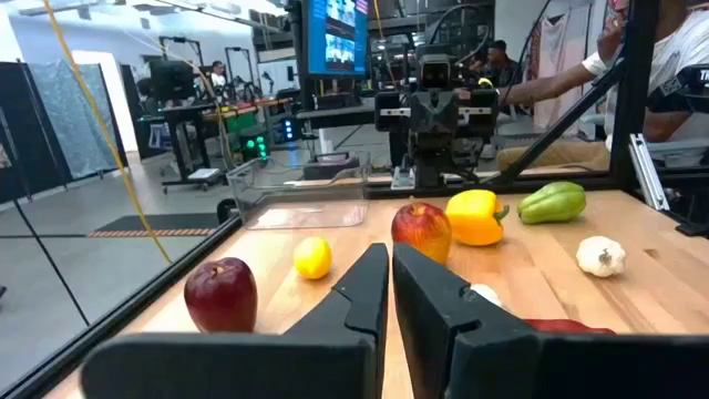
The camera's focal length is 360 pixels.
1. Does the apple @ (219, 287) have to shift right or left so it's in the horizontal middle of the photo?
right
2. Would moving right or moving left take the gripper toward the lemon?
left
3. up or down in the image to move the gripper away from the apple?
up
